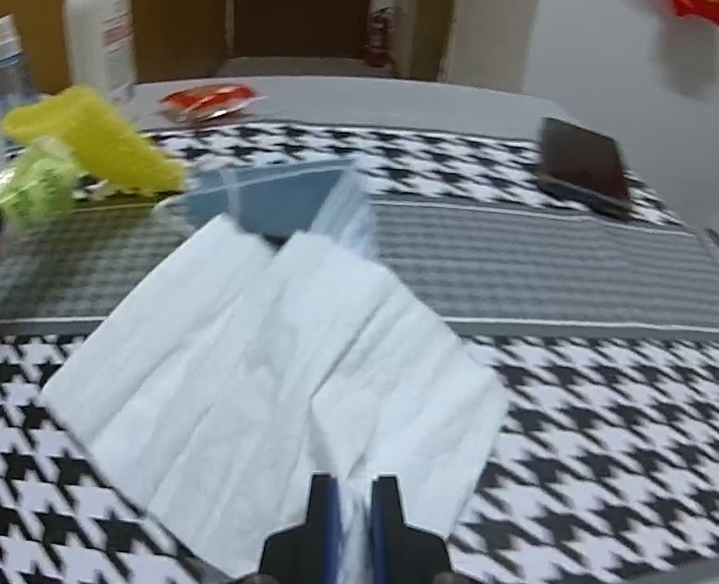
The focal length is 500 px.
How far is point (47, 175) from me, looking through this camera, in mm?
185
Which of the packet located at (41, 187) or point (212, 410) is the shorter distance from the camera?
point (212, 410)
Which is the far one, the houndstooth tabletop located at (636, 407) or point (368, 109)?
point (368, 109)
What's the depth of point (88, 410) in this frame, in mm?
157
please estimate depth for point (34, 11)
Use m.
1.06
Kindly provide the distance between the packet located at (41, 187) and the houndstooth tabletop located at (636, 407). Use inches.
11
